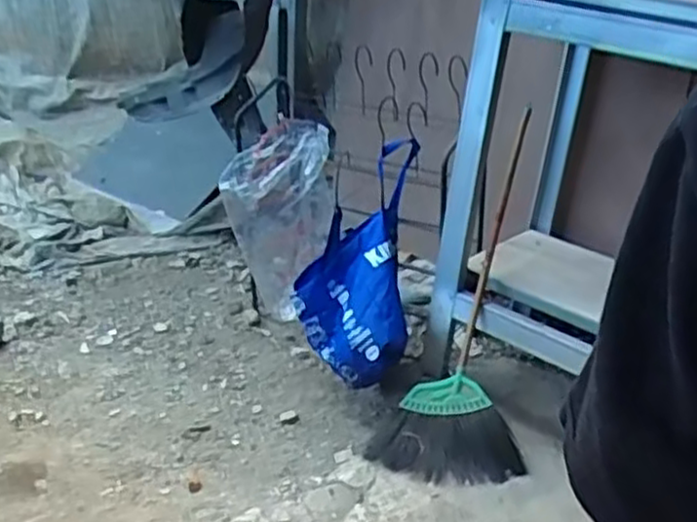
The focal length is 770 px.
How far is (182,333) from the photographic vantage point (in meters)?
2.407

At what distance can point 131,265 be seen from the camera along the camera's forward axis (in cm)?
275.6

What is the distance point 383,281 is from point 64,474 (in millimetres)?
902

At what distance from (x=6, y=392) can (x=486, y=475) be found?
1.305 meters

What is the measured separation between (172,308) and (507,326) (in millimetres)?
1205

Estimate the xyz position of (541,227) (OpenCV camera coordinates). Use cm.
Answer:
(54.5, -9.5, 215.9)

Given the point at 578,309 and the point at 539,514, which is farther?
the point at 578,309

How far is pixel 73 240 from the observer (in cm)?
282.6

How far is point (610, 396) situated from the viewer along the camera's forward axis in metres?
0.293

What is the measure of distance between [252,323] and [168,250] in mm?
566

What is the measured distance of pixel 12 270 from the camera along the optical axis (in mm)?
2669

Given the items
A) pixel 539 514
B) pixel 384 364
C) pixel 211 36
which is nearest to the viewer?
pixel 539 514

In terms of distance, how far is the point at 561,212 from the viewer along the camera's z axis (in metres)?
2.144

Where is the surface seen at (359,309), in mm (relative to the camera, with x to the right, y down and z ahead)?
(27, 123, 1961)

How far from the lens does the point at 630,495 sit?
29.2 centimetres

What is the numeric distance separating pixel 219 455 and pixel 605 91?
135.5cm

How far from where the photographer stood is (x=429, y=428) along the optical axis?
187.9 cm

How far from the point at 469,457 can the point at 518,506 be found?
15.9 centimetres

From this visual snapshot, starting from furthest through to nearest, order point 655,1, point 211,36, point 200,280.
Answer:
point 200,280, point 211,36, point 655,1

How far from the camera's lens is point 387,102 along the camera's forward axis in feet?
6.430

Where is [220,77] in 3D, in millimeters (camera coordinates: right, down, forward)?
(-408, -588, 2468)

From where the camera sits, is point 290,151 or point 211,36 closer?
point 290,151
